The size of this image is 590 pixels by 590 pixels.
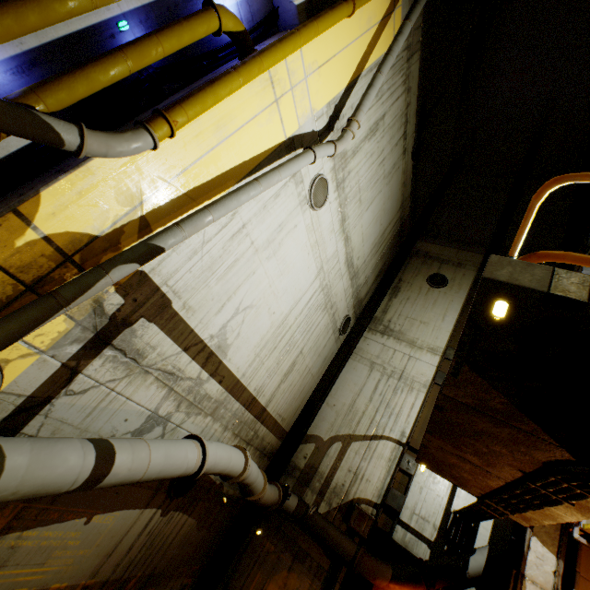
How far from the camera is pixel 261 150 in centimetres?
511

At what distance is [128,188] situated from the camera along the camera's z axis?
11.7ft

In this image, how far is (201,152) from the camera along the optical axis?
4.21 metres

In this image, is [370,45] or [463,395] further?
[370,45]

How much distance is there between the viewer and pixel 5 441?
2.51 metres

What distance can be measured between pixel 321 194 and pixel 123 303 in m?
4.89

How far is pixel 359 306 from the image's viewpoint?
11.9 metres

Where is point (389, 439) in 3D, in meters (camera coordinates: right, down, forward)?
(3.00, 4.58, 9.37)

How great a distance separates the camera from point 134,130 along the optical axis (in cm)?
312

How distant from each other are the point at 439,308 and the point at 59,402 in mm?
11986

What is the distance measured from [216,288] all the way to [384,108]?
721 cm

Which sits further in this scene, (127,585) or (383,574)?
(383,574)

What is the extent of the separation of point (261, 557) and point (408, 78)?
578 inches

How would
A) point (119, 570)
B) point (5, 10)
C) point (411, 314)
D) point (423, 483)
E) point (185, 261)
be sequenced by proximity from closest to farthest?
1. point (5, 10)
2. point (185, 261)
3. point (119, 570)
4. point (423, 483)
5. point (411, 314)

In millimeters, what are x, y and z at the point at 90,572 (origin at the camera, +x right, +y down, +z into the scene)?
(-3428, 4651, 4953)

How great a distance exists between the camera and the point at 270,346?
7363 millimetres

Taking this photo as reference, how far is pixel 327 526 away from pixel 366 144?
10324 millimetres

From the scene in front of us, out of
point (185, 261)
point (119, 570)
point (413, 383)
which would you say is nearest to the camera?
point (185, 261)

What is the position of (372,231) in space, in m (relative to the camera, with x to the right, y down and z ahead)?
(2.80, -2.27, 10.59)

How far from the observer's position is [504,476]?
416 cm

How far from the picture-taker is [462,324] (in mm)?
11133

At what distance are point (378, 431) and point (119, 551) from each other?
7251mm

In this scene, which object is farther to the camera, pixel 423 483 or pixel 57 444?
pixel 423 483
